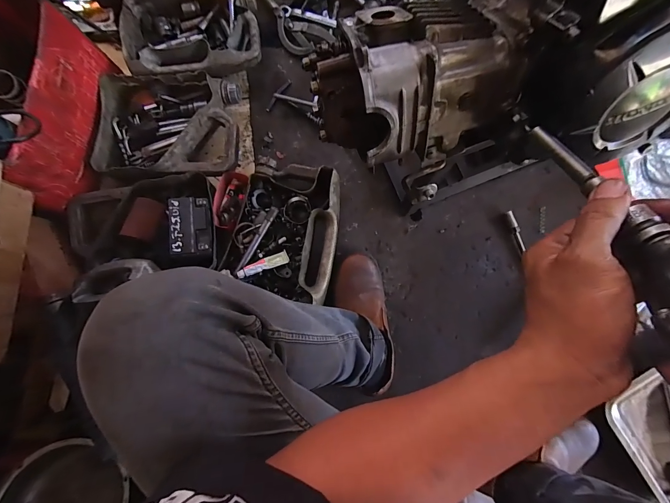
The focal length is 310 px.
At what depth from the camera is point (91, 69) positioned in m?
0.642

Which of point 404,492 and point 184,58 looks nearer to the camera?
point 404,492

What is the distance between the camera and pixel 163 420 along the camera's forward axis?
23.3cm

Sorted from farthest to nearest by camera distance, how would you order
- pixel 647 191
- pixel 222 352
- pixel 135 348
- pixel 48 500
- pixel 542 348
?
pixel 647 191 → pixel 48 500 → pixel 222 352 → pixel 135 348 → pixel 542 348

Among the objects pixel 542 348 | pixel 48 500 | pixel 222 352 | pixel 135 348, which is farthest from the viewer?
pixel 48 500

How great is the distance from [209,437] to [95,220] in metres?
0.630

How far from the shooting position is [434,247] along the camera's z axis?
692 millimetres

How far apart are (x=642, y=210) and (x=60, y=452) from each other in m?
0.897

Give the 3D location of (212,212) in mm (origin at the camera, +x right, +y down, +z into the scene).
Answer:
(-251, -79, 640)

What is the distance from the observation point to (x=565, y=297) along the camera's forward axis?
0.188m

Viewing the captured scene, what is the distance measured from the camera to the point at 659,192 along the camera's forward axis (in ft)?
2.267

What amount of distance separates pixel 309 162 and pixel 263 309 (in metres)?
0.488

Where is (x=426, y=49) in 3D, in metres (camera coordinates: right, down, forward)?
(0.076, -0.166, 0.258)

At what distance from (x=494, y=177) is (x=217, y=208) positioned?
0.618 m

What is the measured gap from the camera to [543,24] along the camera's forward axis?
24.3 cm

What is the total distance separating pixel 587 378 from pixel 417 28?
0.298m

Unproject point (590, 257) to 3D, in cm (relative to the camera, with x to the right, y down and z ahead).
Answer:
(14.9, 0.3, 18.3)

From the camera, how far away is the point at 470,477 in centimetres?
20.7

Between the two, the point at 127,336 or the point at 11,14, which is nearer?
the point at 127,336

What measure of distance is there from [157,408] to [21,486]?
0.598 metres

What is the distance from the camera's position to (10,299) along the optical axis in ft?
1.504

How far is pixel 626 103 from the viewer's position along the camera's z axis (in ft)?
0.790

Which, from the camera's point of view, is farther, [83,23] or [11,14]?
[83,23]
